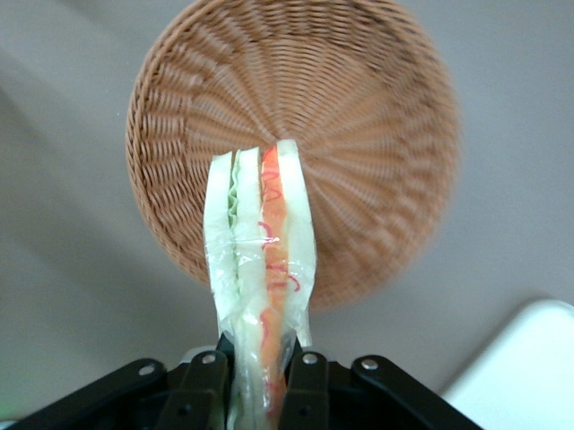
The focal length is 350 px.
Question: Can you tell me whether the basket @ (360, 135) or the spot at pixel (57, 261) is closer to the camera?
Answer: the basket @ (360, 135)

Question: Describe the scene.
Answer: A black gripper holds what looks like a wrapped sandwich with white, green and orange layers above a round woven basket. The basket sits on a plain grey surface. Part of a white object with a rounded corner shows at the lower right.

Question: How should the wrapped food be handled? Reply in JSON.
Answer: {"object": "wrapped food", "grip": "gentle", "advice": "Avoid squeezing hard, and lower it slowly before releasing."}

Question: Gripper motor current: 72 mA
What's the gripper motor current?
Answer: 72 mA

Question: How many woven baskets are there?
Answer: Just one

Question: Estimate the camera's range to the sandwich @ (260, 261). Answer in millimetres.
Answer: 137 millimetres

